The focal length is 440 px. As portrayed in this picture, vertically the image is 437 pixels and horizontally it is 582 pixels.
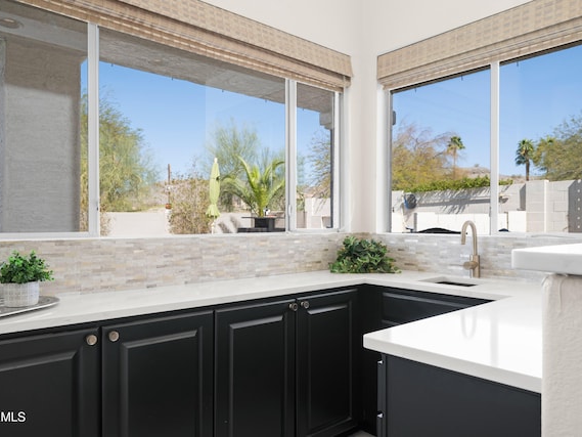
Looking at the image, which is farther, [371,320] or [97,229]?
[371,320]

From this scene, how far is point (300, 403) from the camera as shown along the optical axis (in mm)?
2369

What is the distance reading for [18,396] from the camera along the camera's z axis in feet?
4.90

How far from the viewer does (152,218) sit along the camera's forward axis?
8.14 feet

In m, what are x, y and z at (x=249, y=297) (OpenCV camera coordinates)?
(-0.21, 0.39, 2.15)

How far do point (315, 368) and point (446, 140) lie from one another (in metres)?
1.89

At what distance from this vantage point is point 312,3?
3.23 meters

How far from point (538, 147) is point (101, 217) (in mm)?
2610

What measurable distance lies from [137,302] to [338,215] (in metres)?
2.00

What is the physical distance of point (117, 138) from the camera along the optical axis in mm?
2385

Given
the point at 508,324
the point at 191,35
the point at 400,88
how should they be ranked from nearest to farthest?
the point at 508,324 → the point at 191,35 → the point at 400,88

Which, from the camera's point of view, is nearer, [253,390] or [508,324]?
[508,324]

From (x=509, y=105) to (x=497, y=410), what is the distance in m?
2.40

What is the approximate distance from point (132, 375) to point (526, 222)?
2.43 m

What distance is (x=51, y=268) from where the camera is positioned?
203 cm

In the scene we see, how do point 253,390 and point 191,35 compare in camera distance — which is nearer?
point 253,390

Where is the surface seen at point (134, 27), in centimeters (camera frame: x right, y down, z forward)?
(-84, -103, 232)

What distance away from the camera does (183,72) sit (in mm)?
2672

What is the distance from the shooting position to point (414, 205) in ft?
11.1

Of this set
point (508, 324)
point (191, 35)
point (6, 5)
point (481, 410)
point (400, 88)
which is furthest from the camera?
point (400, 88)

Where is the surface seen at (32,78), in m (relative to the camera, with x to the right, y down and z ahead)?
(-1.26, -0.68, 2.09)

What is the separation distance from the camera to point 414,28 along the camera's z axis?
3241 mm

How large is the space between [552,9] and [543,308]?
264cm
